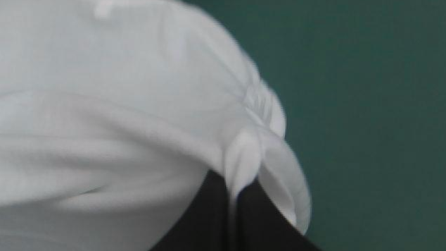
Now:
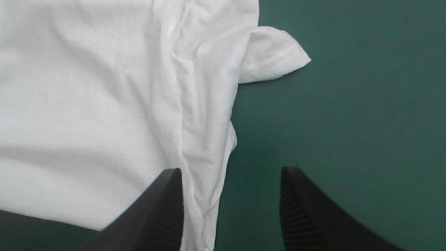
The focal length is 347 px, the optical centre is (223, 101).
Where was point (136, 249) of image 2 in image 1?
on the gripper
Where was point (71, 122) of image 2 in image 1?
out of view
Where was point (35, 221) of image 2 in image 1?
out of view
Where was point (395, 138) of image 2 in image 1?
out of view
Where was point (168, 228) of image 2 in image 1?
on the gripper
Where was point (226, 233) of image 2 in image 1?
out of view
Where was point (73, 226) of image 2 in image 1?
out of view
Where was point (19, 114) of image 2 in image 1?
out of view
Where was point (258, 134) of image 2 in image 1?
out of view
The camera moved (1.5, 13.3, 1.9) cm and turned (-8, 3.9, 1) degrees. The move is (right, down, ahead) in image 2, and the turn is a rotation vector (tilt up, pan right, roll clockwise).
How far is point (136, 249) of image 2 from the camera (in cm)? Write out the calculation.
Match in image 1: it moves with the camera, so can't triangulate
Estimated depth ≈ 7.2 cm
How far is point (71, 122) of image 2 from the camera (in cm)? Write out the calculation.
Match in image 1: out of view, so can't triangulate
Estimated depth ≈ 29.8 cm
